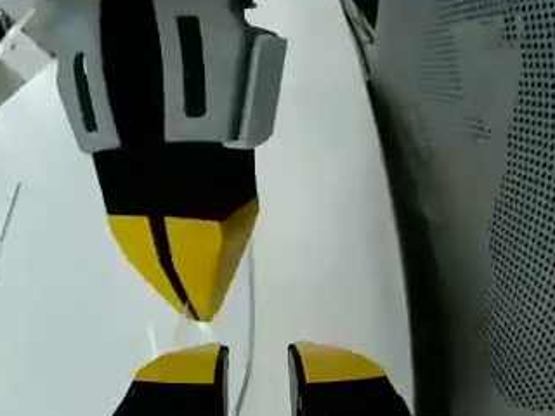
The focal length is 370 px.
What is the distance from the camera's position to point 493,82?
14.9 cm

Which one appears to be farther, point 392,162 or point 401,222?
point 392,162

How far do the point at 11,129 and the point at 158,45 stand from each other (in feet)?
2.910

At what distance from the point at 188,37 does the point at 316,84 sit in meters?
0.238

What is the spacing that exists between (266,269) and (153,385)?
17.5 cm

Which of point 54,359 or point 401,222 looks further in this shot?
point 54,359

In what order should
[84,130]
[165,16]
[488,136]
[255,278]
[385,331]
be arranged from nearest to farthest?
[165,16] → [84,130] → [488,136] → [385,331] → [255,278]

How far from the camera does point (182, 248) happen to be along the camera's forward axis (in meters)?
0.109

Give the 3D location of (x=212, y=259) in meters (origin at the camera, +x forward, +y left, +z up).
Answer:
(0.108, 0.019, -0.015)

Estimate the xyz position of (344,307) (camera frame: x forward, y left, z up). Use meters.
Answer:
(0.214, -0.040, -0.060)

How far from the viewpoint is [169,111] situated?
0.094 m

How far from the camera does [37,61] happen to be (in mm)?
2483

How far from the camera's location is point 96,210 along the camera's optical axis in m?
0.374

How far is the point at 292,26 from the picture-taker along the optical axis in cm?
36.4

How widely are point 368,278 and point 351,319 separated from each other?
0.027 metres

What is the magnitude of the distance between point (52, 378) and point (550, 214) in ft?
1.356

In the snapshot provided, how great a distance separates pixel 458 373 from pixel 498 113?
5.38 inches

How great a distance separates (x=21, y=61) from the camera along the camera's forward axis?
2324 mm

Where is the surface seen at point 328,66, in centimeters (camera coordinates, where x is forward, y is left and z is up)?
(31.1, -4.7, 12.5)

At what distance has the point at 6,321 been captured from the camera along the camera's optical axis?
1.226 feet

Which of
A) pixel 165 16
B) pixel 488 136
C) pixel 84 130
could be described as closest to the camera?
pixel 165 16

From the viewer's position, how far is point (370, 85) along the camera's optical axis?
28.4 cm

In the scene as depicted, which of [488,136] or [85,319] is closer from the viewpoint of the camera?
[488,136]
